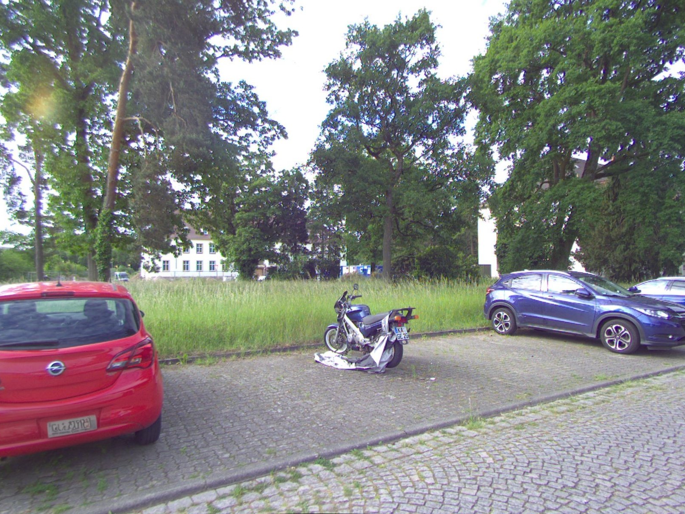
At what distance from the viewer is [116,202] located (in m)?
24.7

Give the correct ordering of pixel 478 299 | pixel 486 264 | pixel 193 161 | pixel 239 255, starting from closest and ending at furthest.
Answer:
1. pixel 478 299
2. pixel 193 161
3. pixel 239 255
4. pixel 486 264

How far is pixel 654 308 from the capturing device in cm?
851

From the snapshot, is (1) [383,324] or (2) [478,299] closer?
(1) [383,324]

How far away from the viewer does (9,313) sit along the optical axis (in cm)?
334

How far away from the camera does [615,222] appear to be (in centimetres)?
4278

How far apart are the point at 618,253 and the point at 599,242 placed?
186 inches

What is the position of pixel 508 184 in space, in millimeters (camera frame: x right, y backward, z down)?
(13163, -34220, -5503)

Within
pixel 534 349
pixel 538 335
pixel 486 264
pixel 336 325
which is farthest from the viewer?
pixel 486 264

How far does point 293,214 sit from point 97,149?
2971 centimetres

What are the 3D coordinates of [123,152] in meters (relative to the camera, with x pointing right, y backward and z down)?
(-12.63, -23.79, -5.79)

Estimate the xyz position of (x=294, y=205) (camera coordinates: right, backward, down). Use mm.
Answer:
(-6221, -53776, -6311)

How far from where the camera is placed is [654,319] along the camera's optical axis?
325 inches

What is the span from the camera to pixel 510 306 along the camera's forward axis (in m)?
10.5

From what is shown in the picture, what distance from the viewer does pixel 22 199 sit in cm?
3860

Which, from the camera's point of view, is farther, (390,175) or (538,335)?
(390,175)

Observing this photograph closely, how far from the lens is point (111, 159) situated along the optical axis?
22.2 metres

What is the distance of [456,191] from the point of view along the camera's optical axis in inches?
937

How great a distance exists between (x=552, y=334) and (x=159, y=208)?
1906 cm

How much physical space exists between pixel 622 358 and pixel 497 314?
10.7ft

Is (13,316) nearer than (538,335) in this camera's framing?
Yes

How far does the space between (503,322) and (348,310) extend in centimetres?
504

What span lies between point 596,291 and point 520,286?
5.48ft
